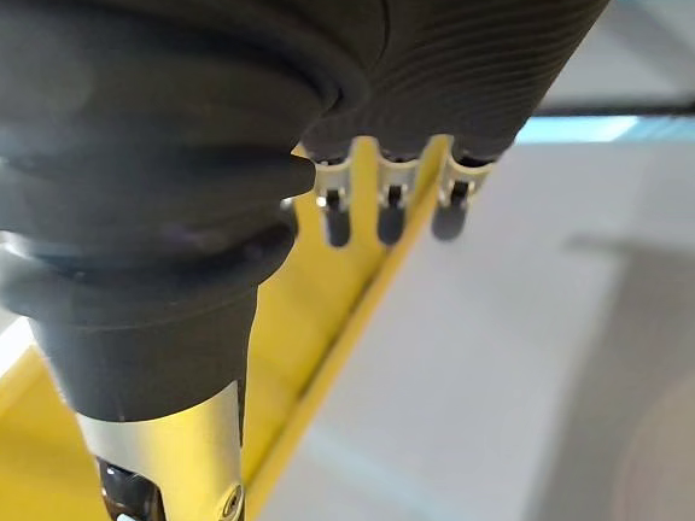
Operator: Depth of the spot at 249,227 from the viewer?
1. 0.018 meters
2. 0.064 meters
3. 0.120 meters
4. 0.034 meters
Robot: 2.
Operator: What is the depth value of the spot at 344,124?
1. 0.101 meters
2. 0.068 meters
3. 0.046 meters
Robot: 1.
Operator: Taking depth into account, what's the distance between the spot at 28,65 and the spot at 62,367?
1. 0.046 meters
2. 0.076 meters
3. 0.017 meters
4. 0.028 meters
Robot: 1.
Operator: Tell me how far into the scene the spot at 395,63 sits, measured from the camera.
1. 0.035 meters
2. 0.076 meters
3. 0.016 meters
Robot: 2.
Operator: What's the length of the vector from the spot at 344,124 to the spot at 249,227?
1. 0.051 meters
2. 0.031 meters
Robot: 1.
